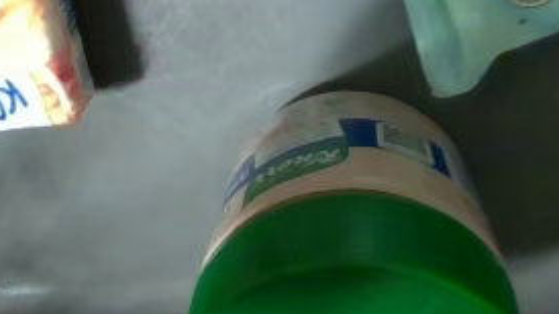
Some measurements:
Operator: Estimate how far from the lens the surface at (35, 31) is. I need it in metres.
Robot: The surface at (35, 31) sits about 0.152 metres away.
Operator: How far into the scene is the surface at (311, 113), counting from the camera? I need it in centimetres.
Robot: Approximately 16.5 centimetres.
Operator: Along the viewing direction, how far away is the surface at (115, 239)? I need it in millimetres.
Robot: About 206 millimetres.
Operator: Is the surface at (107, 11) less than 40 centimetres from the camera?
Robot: Yep
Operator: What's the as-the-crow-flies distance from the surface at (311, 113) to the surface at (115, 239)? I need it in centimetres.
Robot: About 8.1 centimetres, straight-line.
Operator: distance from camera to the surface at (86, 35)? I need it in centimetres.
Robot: 18.0 centimetres, roughly.
